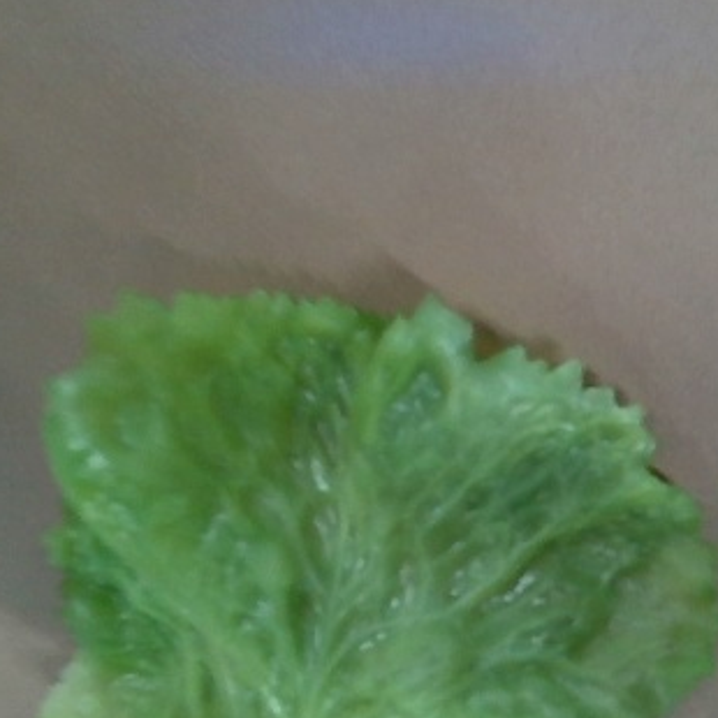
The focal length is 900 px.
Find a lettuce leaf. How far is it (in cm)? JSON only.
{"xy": [390, 587], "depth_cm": 14.3}
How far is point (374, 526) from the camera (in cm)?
14.0
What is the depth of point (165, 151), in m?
0.14
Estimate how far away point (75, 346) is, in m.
0.15
